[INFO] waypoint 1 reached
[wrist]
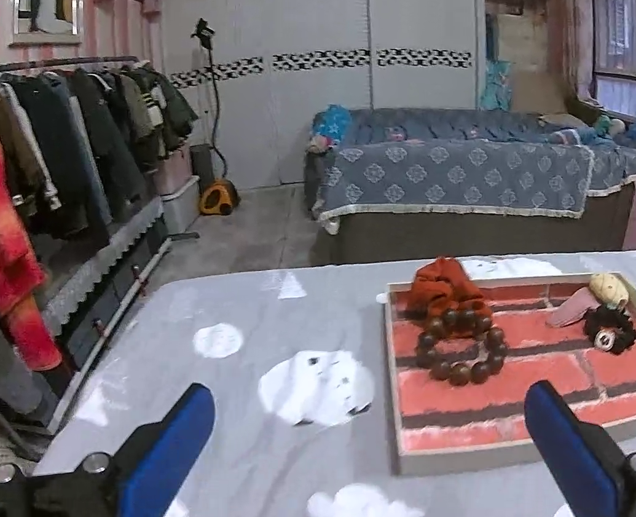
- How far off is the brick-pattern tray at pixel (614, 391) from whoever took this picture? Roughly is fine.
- It's roughly 1 foot from the lens.
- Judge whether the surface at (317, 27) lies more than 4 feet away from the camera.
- yes
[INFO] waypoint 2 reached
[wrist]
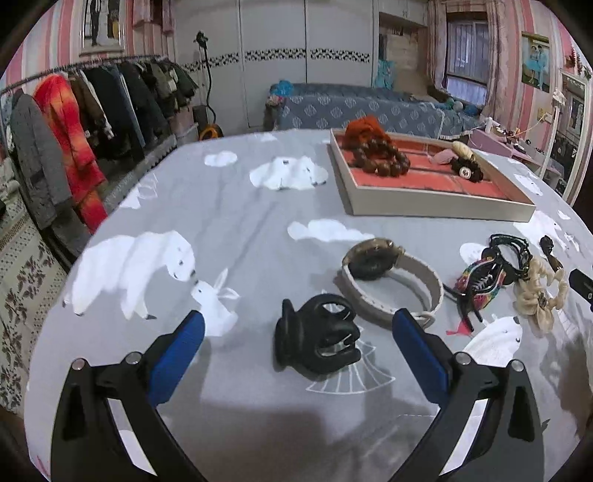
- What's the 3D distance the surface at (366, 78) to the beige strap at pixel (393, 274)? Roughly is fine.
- roughly 12 feet
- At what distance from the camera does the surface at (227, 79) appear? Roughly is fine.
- The depth is 9 feet.
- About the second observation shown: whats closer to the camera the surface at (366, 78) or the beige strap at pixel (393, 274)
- The beige strap at pixel (393, 274) is nearer the lens.
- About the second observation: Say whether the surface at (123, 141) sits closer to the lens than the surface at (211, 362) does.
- no
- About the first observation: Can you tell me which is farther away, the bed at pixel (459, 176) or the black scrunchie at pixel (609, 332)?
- The bed is more distant.
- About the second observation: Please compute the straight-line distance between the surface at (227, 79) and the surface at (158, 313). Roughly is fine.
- My estimate is 12 feet.
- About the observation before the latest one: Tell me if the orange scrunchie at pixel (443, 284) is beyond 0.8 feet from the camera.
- yes
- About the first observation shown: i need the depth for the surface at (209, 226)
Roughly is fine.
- Roughly 10 feet from the viewpoint.
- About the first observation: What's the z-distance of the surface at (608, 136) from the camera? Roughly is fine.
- It's roughly 8 feet from the lens.
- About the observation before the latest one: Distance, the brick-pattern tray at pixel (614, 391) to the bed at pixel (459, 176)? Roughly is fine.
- Just about 5 feet.
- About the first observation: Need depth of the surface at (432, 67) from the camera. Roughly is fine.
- It's 10 feet away.
